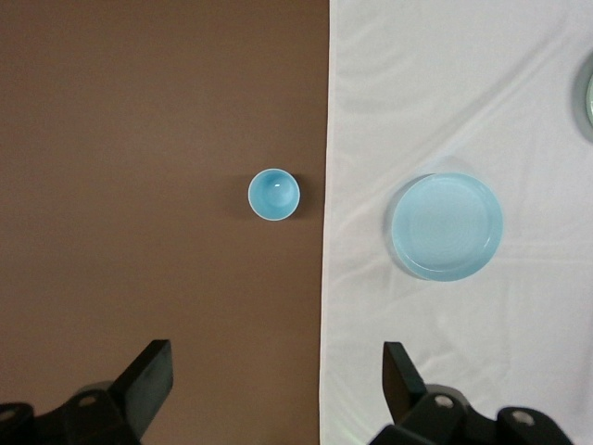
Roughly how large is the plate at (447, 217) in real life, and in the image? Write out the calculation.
True size ≈ 18.4 cm
Edges: (392, 227), (502, 227)
Size in the image = 502 - 392 = 110 px
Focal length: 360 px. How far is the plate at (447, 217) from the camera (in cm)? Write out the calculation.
Distance = focal length × true size / size in the image = 360 × 18.4 / 110 = 60.2 cm
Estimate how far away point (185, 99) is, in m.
0.594
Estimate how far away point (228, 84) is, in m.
0.589
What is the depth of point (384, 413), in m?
0.663
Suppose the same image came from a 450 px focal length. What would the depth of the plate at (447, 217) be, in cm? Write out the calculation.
Distance = focal length × true size / size in the image = 450 × 18.4 / 110 = 75.3 cm
